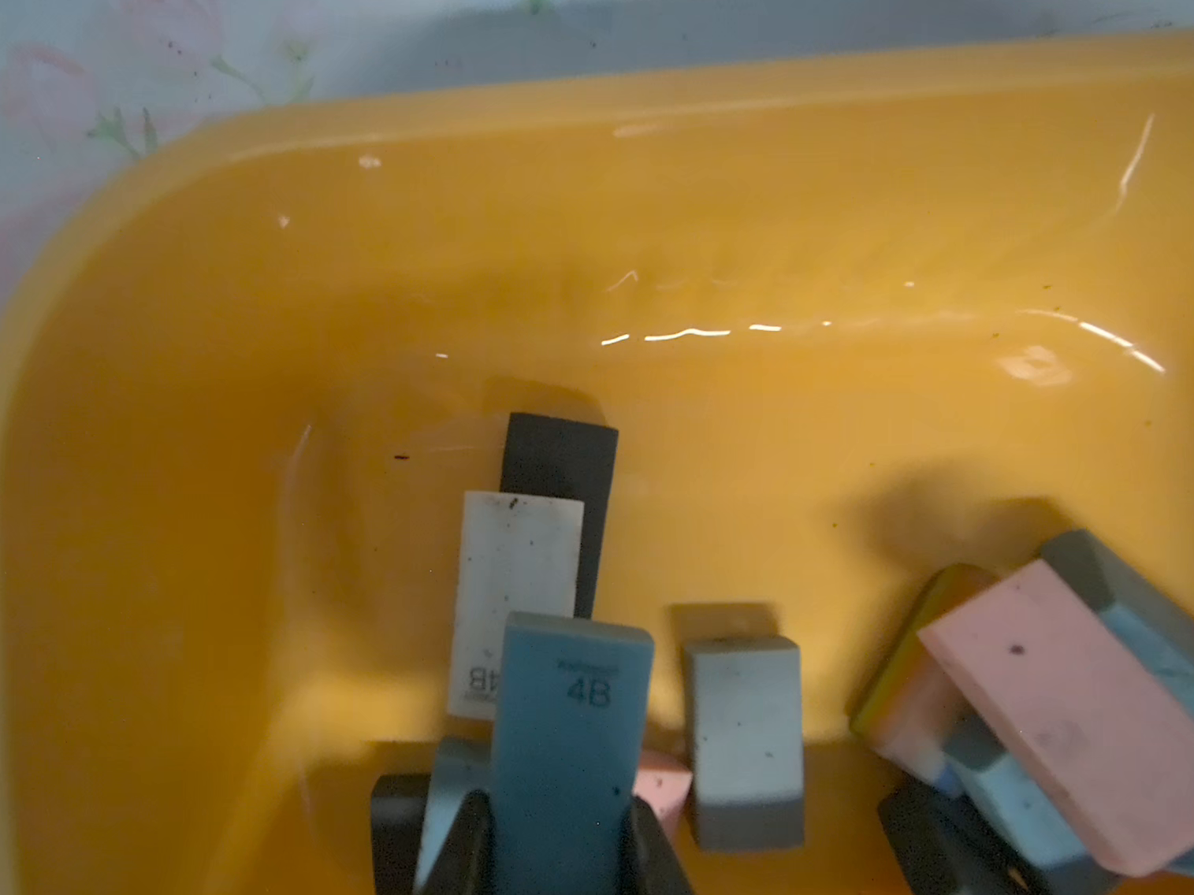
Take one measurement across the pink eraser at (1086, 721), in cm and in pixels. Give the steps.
Actual size ~ 2.7 cm
Edge pixels: (1026, 770), (1149, 672)
Size in the image = sqrt((1149 - 1026)**2 + (770 - 672)**2) = 157 px
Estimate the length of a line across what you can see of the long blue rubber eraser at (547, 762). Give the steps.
Actual size ~ 2.2 cm
Edge pixels: (492, 755), (635, 773)
Size in the image = sqrt((635 - 492)**2 + (773 - 755)**2) = 144 px
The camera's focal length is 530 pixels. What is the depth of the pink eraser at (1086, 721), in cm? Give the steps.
Depth = focal length * actual size / size in the image = 530 * 2.7 / 157 = 9.1 cm
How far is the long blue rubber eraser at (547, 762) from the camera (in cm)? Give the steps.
Depth = focal length * actual size / size in the image = 530 * 2.2 / 144 = 8.1 cm
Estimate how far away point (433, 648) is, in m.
0.13
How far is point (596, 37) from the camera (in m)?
0.13
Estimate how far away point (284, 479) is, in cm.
12.3
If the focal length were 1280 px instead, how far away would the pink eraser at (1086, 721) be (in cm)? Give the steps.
Depth = focal length * actual size / size in the image = 1280 * 2.7 / 157 = 22.0 cm
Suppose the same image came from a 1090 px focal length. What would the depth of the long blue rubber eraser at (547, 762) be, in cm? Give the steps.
Depth = focal length * actual size / size in the image = 1090 * 2.2 / 144 = 16.7 cm
